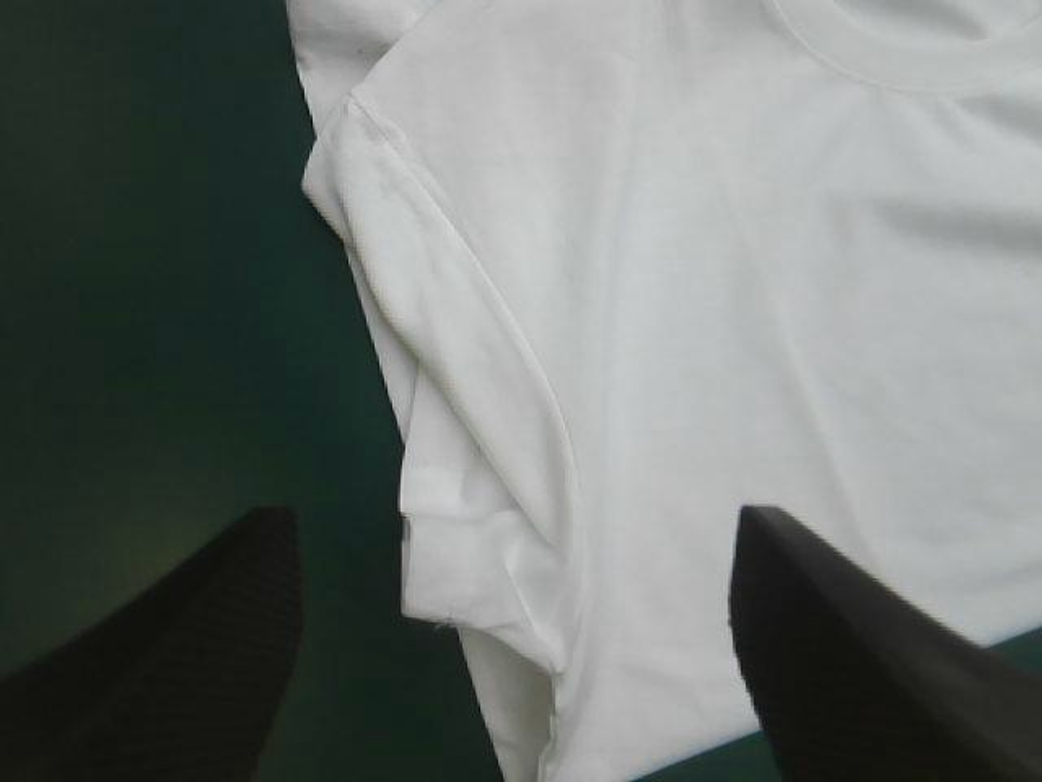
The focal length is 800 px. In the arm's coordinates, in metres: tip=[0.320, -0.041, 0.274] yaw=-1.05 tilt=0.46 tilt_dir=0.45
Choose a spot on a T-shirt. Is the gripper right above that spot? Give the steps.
T-shirt: pixel (700, 256)
Spot straight below the gripper: (503, 481)
Gap right in the picture ≈ 0.082 m
Gap up in the picture ≈ 0.087 m
Picture right, in the arm's axes = (cos(yaw), sin(yaw)) = (cos(-1.05), sin(-1.05)) = (0.498, -0.867)
Picture up, in the arm's axes = (-sin(yaw), cos(yaw)) = (0.867, 0.498)
Move = gap right · picture right + gap up · picture up = 0.082 · (0.498, -0.867) + 0.087 · (0.867, 0.498) = (0.116, -0.028) m
New position = tip + move = (0.320, -0.041) + (0.116, -0.028) = (0.436, -0.069) m
Length of the move = √(0.116² + (-0.028)²) = 0.119 m
Lined up (within 0.02 m)? 0.119 ≥ 0.02, so no
